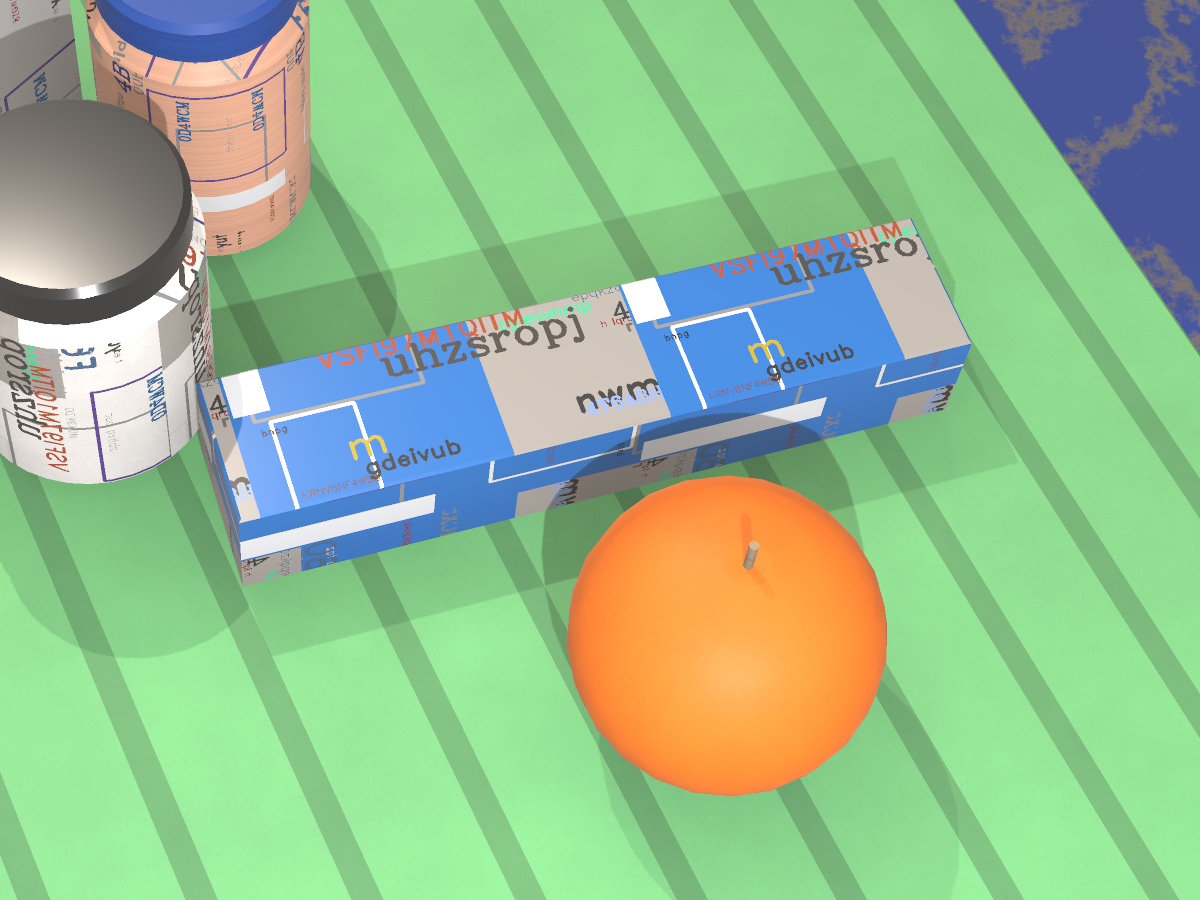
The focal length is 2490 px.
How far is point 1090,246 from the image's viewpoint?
769 millimetres

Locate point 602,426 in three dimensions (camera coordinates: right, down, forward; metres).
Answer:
(0.001, -0.006, 0.675)

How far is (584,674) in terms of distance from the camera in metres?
0.629

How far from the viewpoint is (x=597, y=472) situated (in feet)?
2.274

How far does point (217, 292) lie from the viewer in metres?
0.730

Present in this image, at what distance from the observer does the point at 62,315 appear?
62.0cm

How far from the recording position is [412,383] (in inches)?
26.64

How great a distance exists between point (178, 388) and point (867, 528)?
19.8 cm

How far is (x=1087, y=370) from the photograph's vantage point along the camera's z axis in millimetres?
745

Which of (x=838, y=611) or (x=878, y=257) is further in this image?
(x=878, y=257)

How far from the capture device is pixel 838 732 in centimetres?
62.5

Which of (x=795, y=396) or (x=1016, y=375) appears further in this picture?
(x=1016, y=375)

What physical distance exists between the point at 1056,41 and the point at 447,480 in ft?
4.061

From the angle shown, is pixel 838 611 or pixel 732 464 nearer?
pixel 838 611

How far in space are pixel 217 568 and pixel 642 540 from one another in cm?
13.1

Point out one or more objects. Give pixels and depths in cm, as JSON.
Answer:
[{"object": "box", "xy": [576, 398], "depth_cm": 67.9}]

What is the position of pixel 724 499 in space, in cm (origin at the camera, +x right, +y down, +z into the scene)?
(3.1, 1.2, 62.7)

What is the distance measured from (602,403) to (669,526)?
0.067m
